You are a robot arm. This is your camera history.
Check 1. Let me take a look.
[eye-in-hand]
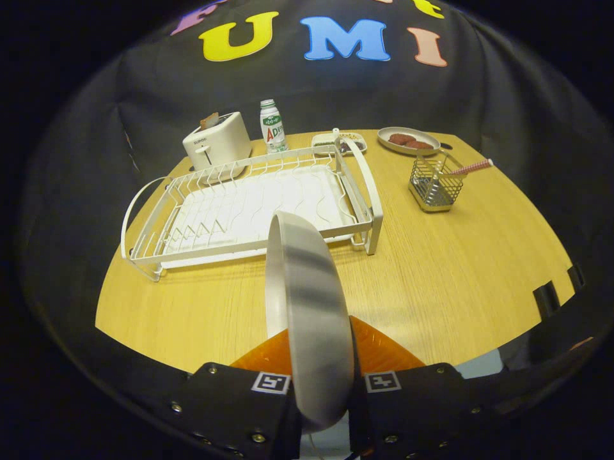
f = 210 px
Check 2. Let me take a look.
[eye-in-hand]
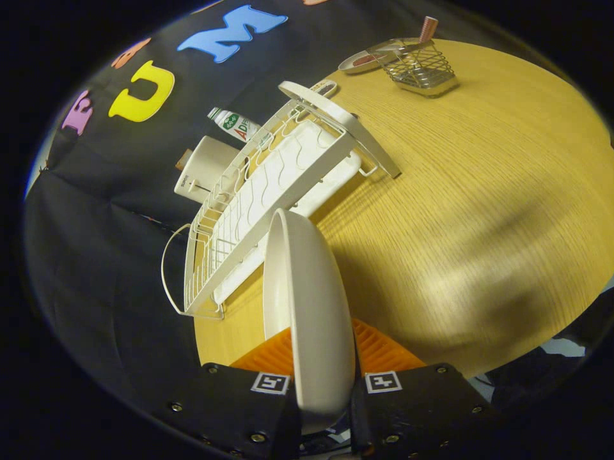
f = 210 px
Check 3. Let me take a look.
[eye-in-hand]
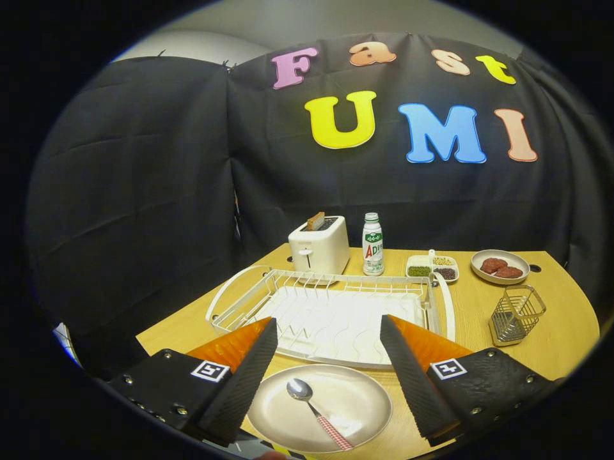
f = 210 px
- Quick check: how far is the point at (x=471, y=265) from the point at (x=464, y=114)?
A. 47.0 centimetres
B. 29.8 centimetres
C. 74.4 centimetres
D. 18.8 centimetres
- C
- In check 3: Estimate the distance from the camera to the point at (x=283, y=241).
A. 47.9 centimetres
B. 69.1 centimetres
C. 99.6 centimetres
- C
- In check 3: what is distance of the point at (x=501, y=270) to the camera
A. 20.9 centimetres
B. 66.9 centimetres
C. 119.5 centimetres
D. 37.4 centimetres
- D
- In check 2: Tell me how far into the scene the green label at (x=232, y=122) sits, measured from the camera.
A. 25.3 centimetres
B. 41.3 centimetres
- B
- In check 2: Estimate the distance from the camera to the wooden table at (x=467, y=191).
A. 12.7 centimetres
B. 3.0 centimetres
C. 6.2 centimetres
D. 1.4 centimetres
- A
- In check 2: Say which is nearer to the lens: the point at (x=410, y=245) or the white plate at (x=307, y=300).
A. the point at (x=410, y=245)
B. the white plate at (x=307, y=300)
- B
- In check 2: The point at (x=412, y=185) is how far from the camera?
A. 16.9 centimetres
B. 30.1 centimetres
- A
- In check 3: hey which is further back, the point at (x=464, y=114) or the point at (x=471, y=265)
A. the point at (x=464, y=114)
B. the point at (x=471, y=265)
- A
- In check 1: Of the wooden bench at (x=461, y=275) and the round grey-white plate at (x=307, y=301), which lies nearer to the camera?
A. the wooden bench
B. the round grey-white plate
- B
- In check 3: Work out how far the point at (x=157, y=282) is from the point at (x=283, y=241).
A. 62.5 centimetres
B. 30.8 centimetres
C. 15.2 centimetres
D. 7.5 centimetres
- A
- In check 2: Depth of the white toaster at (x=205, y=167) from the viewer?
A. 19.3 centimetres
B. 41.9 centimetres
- B
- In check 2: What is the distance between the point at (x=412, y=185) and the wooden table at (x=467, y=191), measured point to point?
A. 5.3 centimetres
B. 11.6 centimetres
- A
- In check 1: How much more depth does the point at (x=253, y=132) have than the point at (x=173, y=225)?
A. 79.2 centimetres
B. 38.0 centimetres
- B
